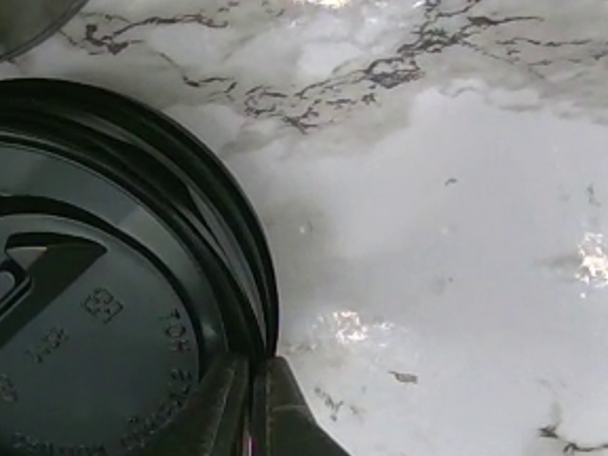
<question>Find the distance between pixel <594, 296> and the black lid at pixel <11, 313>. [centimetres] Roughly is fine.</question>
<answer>12cm</answer>
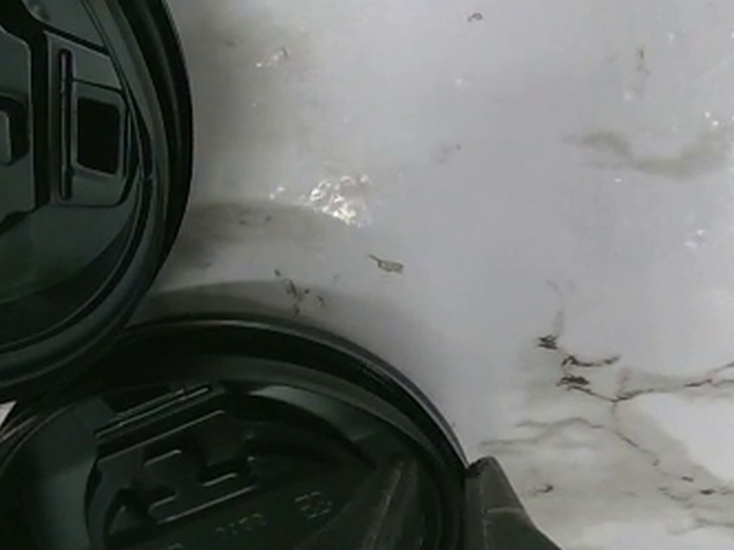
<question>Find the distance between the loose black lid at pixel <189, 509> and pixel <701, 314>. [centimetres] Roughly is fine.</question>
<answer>11cm</answer>
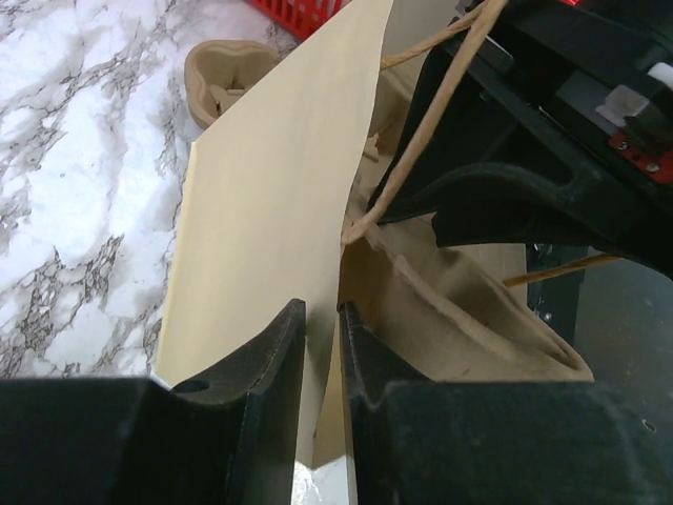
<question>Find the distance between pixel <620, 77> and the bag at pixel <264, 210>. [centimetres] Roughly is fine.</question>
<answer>14cm</answer>
